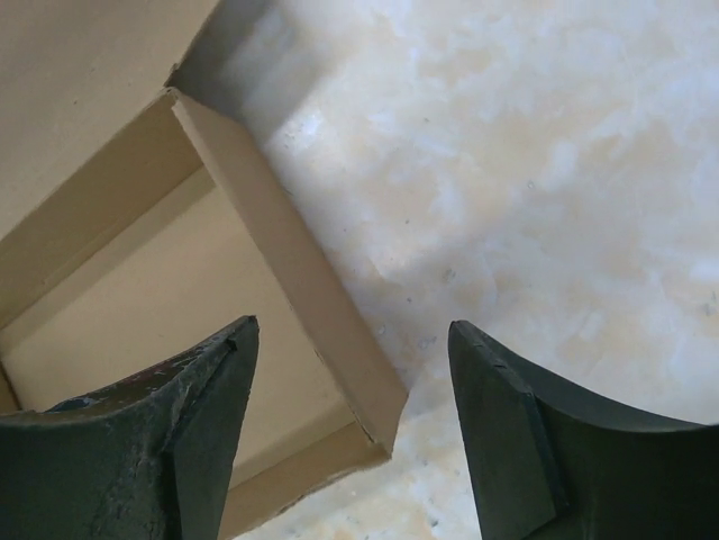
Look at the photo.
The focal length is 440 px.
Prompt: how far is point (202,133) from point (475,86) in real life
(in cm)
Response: 13.8 cm

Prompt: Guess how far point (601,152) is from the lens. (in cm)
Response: 21.2 cm

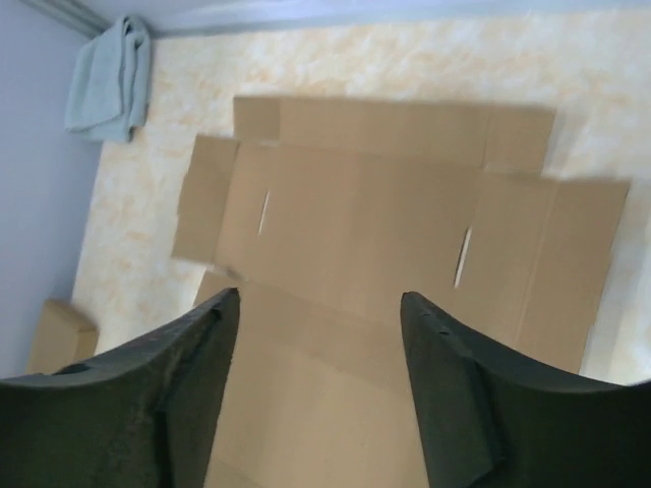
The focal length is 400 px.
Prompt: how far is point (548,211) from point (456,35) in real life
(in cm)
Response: 20.8 cm

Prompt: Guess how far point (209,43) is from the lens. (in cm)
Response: 59.3 cm

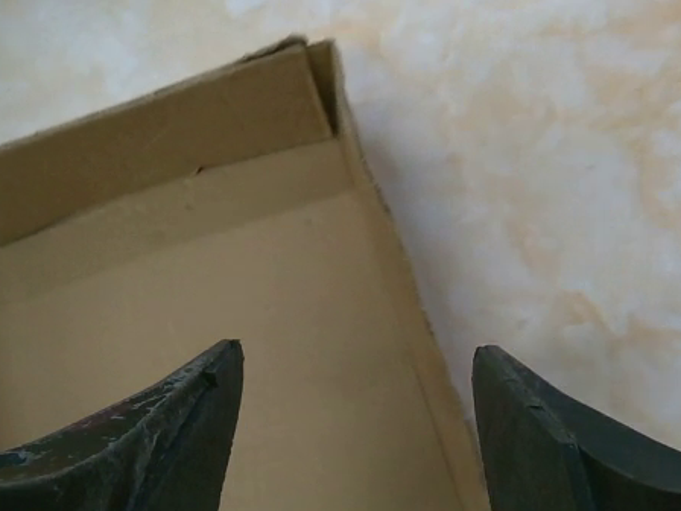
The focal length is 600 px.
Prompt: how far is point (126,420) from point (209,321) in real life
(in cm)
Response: 14.9 cm

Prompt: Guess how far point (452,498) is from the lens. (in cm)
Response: 21.5 cm

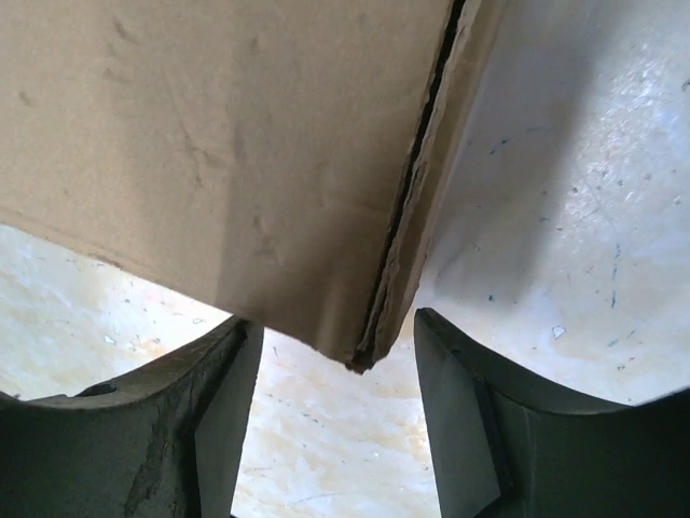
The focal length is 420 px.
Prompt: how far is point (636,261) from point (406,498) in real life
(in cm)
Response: 18.7 cm

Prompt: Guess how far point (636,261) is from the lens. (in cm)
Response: 12.8 cm

